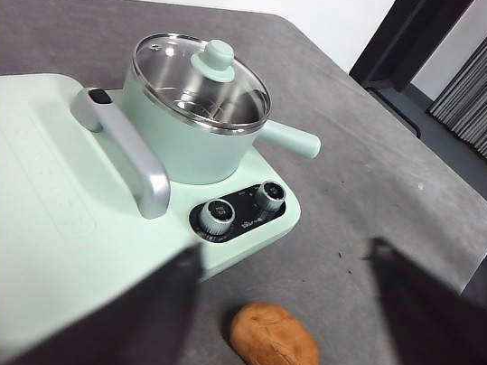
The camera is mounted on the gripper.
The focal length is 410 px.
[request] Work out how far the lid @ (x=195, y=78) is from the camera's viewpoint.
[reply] 432 mm
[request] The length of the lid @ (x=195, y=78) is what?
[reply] 153 mm
